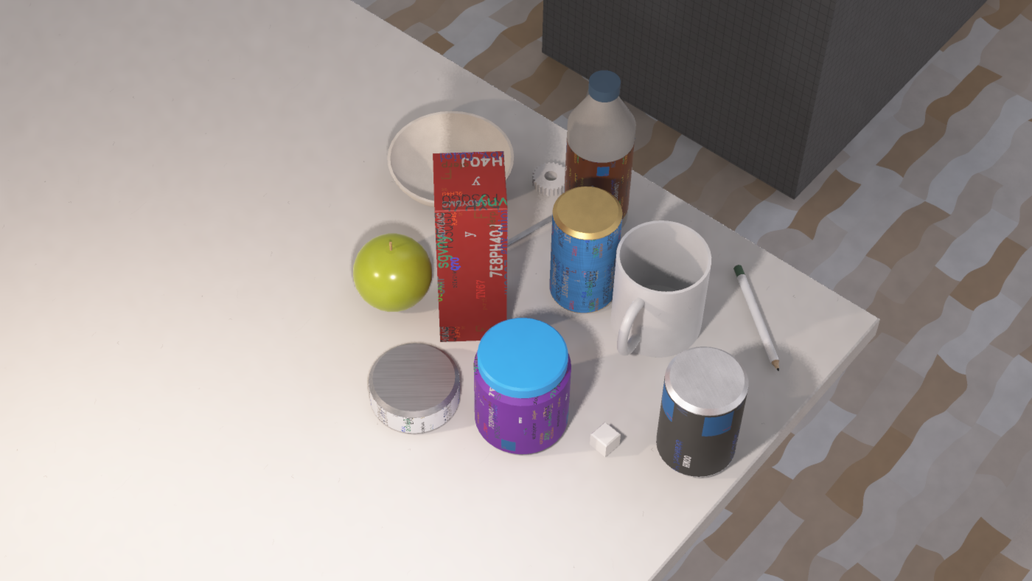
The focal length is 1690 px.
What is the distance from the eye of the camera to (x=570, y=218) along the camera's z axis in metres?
1.59

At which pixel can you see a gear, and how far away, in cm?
(547,184), 176.2 cm

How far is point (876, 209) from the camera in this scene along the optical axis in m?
2.78

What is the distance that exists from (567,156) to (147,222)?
1.444 feet

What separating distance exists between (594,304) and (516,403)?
0.20 meters

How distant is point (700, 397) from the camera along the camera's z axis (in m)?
1.48

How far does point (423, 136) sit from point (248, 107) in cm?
20.3

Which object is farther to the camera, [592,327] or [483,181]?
[592,327]

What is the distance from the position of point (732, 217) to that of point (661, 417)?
1273 millimetres

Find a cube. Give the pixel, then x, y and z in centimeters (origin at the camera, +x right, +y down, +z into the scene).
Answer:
(604,439), at (8.2, 13.7, 155.8)

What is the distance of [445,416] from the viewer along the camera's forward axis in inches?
62.15

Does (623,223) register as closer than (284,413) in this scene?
No

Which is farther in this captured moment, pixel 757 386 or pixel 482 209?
pixel 757 386

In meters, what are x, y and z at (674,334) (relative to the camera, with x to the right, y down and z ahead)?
(0.151, 0.042, 1.613)

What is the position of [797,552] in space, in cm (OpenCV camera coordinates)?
(39.6, 36.8, 238.1)

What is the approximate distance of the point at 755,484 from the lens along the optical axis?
244.9 centimetres

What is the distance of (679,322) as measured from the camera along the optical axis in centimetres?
160.0

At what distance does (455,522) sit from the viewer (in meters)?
1.52

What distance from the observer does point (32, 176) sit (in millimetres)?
1776
